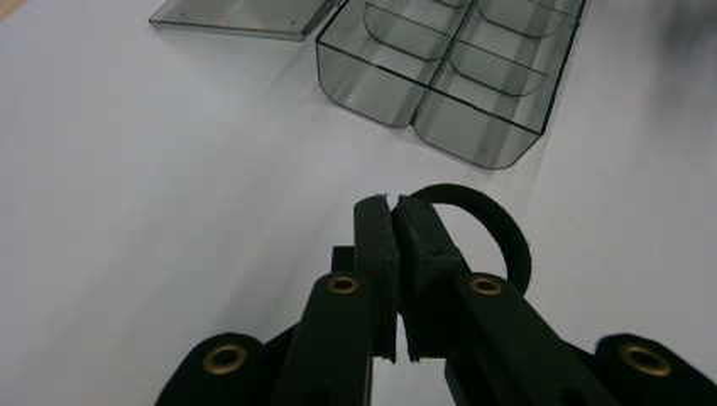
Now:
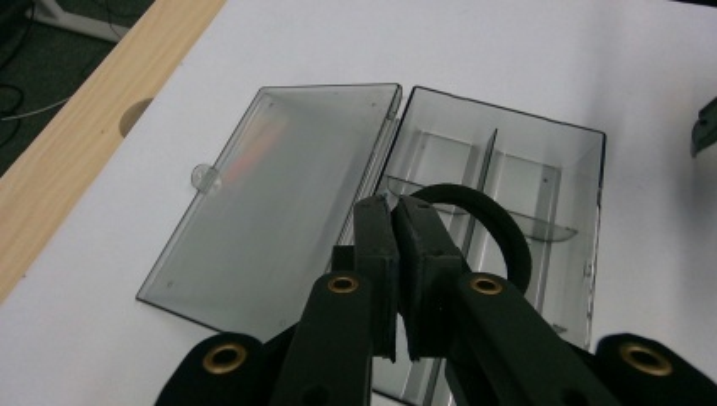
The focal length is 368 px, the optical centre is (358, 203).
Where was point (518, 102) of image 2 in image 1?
out of view
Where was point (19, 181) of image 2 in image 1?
out of view
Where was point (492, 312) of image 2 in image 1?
on the gripper
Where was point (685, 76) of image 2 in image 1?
out of view
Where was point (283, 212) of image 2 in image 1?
out of view
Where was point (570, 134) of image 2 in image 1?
out of view
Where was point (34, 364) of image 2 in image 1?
[43, 62]
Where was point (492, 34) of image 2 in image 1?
out of view
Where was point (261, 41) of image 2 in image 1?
out of view
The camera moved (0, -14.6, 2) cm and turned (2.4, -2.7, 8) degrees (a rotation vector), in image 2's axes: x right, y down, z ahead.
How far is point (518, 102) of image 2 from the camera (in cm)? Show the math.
Same point in image 1: out of view, so can't triangulate
Depth by eye ≈ 28.9 cm
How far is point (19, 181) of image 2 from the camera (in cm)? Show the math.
Same point in image 1: out of view, so can't triangulate
Depth by eye ≈ 29.9 cm
